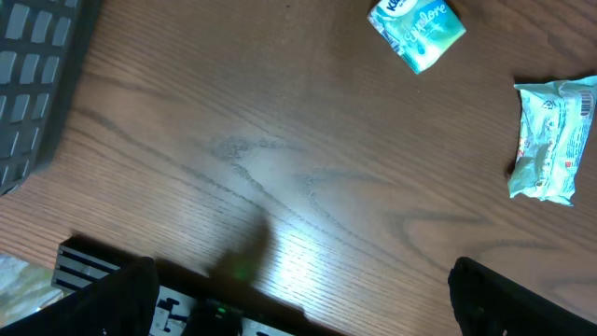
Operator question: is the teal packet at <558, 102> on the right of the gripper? Yep.
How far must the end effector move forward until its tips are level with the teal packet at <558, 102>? 0.228 m.
